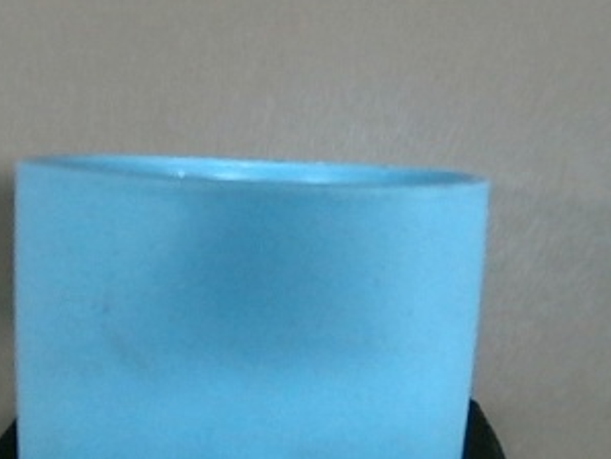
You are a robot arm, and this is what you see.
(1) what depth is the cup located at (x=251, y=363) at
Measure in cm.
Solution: The cup located at (x=251, y=363) sits about 9.8 cm away.
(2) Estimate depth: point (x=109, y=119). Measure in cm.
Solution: Looks like 18.2 cm.
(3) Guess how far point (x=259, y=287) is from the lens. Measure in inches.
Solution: It's roughly 3.7 in from the lens.
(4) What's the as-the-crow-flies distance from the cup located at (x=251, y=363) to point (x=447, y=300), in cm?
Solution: Roughly 3.0 cm.
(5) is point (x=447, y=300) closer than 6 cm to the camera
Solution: no
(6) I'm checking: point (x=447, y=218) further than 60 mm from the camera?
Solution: yes
